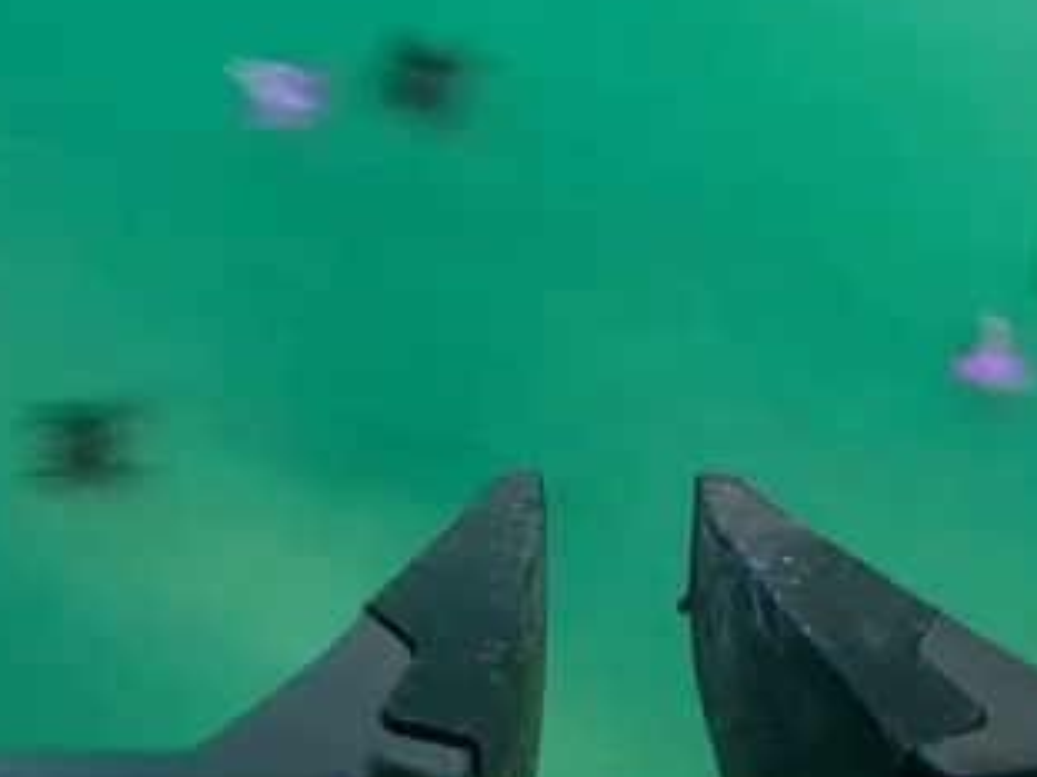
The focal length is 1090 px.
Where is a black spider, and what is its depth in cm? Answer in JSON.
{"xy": [81, 428], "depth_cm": 31.0}
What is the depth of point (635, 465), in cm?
32.4
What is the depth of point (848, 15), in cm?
33.7
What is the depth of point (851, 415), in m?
0.330
